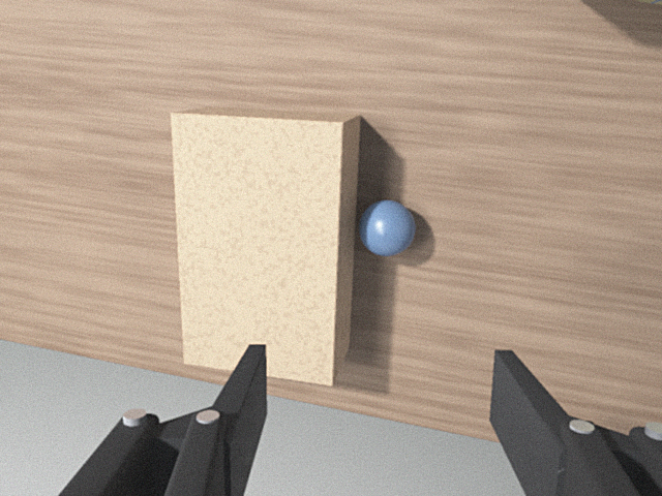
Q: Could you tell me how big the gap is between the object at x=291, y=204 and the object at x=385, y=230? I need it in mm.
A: 7 millimetres.
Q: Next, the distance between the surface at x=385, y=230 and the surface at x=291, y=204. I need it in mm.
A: 67 millimetres.
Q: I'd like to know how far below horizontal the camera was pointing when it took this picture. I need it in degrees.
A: 68°.
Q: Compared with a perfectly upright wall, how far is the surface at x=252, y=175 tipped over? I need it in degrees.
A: 90°.
